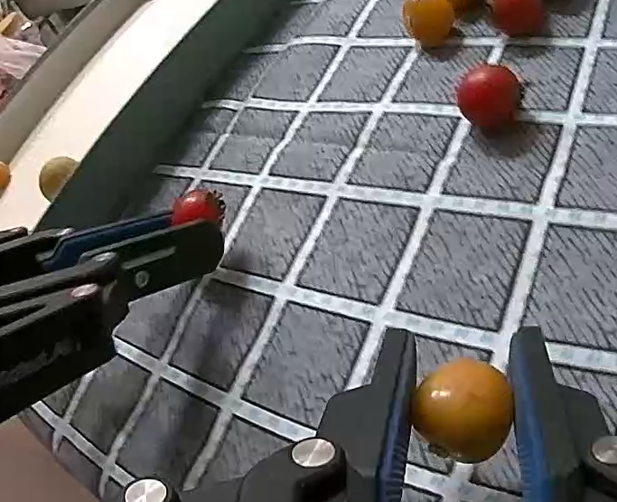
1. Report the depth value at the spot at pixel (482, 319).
Roughly 0.152 m.
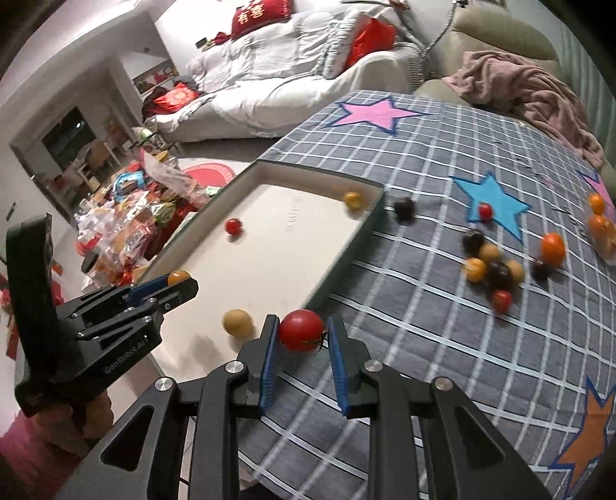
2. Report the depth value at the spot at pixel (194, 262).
Roughly 0.289 m.
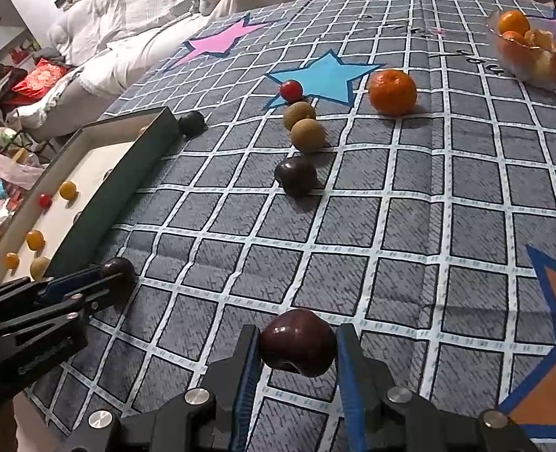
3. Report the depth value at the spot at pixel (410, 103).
Roughly 0.219 m.
